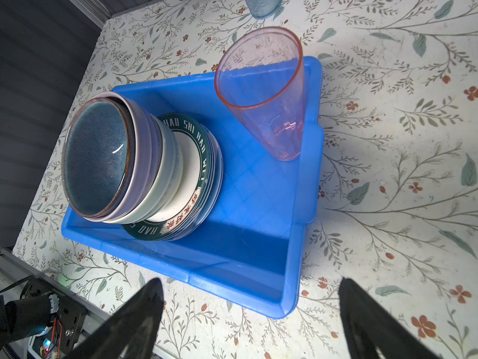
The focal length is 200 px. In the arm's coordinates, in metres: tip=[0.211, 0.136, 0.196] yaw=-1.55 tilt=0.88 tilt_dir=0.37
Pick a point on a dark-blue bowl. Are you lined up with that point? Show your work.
Dark-blue bowl: pixel (97, 159)
Where the gripper would land if it went straight down: (288, 272)
Gap right in the image ≈ -0.278 m
Gap up in the image ≈ 0.140 m
Image right, in the arm's axes = (cos(yaw), sin(yaw)) = (cos(-1.55), sin(-1.55)) = (0.021, -1.000)
Image up, in the arm's axes = (-sin(yaw), cos(yaw)) = (1.000, 0.021)
Move = gap right × image right + gap up × image up = -0.278 × (0.021, -1.000) + 0.140 × (1.000, 0.021) = (0.134, 0.281) m
Goal = tip + move = (0.211, 0.136) + (0.134, 0.281) = (0.345, 0.417) m
Length of the move = √(0.134² + 0.281²) = 0.311 m
Lined up (within 0.02 m)? 0.311 ≥ 0.02, so no
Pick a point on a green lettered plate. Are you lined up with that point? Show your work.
Green lettered plate: pixel (199, 146)
Where the gripper would land if it went straight down: (288, 272)
Gap right in the image ≈ -0.144 m
Gap up in the image ≈ 0.164 m
Image right, in the arm's axes = (cos(yaw), sin(yaw)) = (cos(-1.55), sin(-1.55)) = (0.021, -1.000)
Image up, in the arm's axes = (-sin(yaw), cos(yaw)) = (1.000, 0.021)
Move = gap right × image right + gap up × image up = -0.144 × (0.021, -1.000) + 0.164 × (1.000, 0.021) = (0.161, 0.147) m
Goal = tip + move = (0.211, 0.136) + (0.161, 0.147) = (0.372, 0.283) m
Length of the move = √(0.161² + 0.147²) = 0.218 m
Lined up (within 0.02 m)? 0.218 ≥ 0.02, so no
